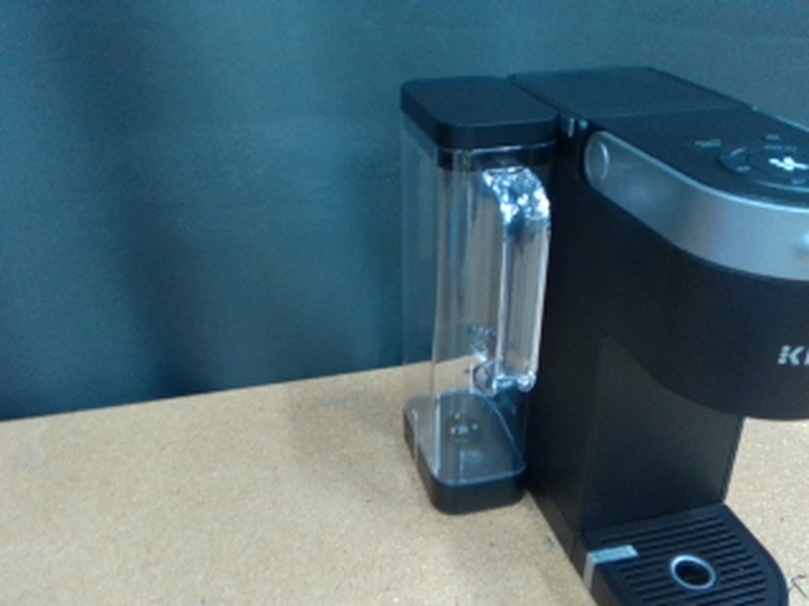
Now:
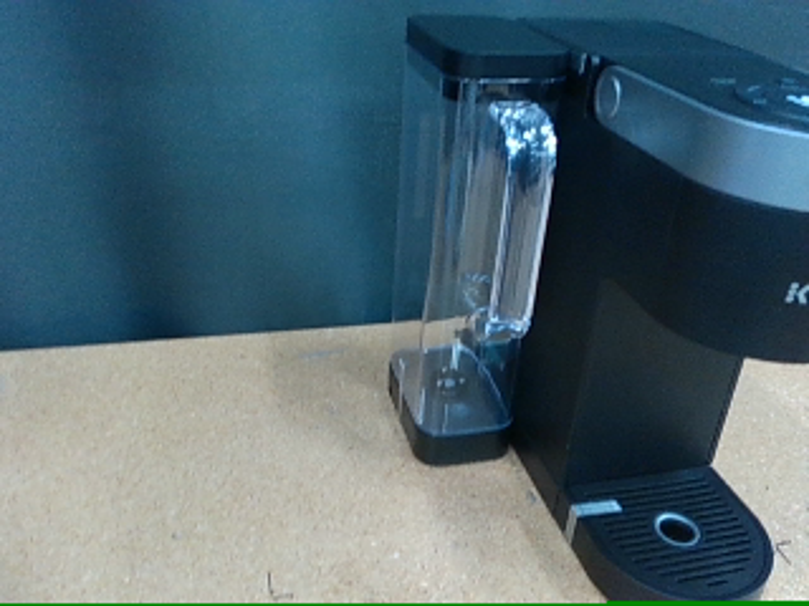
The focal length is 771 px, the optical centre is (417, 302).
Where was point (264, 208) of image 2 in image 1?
[273, 264]
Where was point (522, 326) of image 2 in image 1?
[529, 381]
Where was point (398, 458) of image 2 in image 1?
[416, 508]
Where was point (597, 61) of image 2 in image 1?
[585, 126]
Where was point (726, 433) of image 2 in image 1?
[740, 463]
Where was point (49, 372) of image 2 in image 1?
[75, 437]
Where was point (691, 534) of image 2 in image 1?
[706, 576]
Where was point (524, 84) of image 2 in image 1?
[516, 150]
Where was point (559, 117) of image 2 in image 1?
[552, 179]
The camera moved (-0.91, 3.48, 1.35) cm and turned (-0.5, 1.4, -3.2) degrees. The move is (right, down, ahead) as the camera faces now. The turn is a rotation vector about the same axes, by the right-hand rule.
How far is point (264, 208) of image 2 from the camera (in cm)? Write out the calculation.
Match in image 1: (273, 264)
Lens distortion: small
Without the rotation = (273, 264) rotated by (0.5, -1.4, 3.2) degrees = (256, 249)
Parallax in y = 249 - 208 = 41 px
Pixels from centre = 249 - 302 = -53 px
Depth = (focal length * move down - pixels from centre * move ahead) / parallax = (771 * 3.48 - (-53) * 1.35) / 41 = (2683.08 - (-71.55)) / 41 = 2754.63 / 41 = 67.2 cm
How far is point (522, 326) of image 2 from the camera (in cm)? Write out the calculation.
Match in image 1: (529, 381)
Lens distortion: small
Without the rotation = (529, 381) rotated by (0.5, -1.4, 3.2) degrees = (505, 380)
Parallax in y = 380 - 326 = 54 px
Pixels from centre = 380 - 302 = 78 px
Depth = (focal length * move down - pixels from centre * move ahead) / parallax = (771 * 3.48 - 78 * 1.35) / 54 = (2683.08 - 105.3) / 54 = 2577.78 / 54 = 47.7 cm
